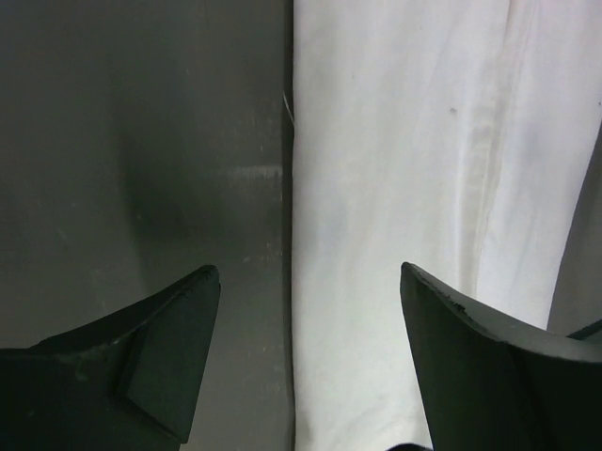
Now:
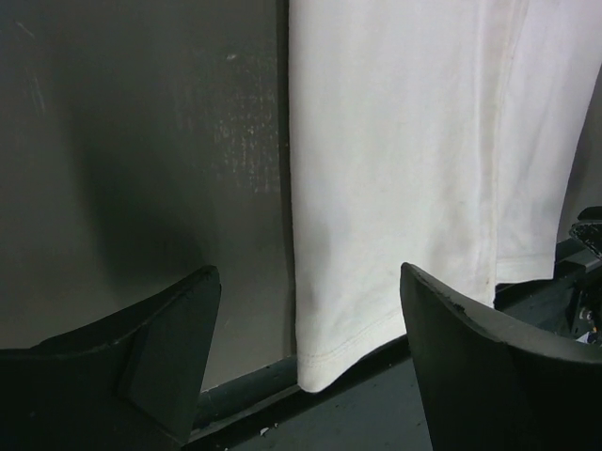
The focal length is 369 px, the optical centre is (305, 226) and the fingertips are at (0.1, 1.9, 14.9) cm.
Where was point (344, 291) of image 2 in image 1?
[337, 420]
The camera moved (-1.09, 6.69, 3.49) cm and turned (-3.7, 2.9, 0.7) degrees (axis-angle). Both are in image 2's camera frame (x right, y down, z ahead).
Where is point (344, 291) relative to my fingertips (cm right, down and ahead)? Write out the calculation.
In image 1: (337, 420)
Lens distortion: small
Without the rotation = (337, 420) rotated by (3.7, -2.9, -0.7) degrees = (320, 390)
Disparity in y = 390 - 291 = 99 px
Pixels from centre = 390 - 226 = 164 px
Depth = (focal length × move down - pixels from centre × move ahead) / disparity = (369 × 6.69 - 164 × 3.49) / 99 = (2468.61 - 572.36) / 99 = 1896.25 / 99 = 19.2 cm
Right of the camera = (x - centre x) × depth / focal length = (344 - 305) × 19.2 / 369 = 2.0 cm
Down from the camera = (y - centre y) × depth / focal length = (291 - 226) × 19.2 / 369 = 3.4 cm
Offset = (right, down, depth) - fingertips = (2.0, 3.4, 19.2) - (0.1, 1.9, 14.9) = (1.9, 1.5, 4.3) cm
Would closing now pinch that exact spot? no
